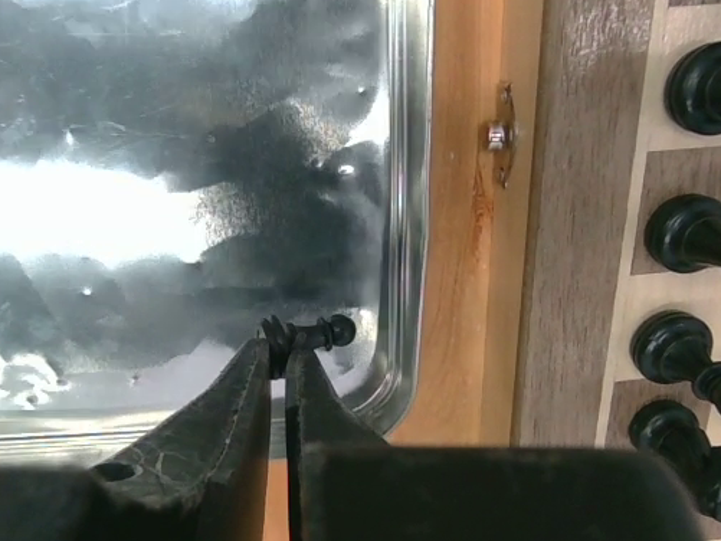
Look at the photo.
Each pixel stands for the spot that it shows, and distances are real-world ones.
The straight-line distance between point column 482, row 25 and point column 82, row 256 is 11.5cm.
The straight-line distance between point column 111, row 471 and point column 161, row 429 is 1.9cm.
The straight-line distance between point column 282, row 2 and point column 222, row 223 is 5.4cm.
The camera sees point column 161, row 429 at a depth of 9.1cm.
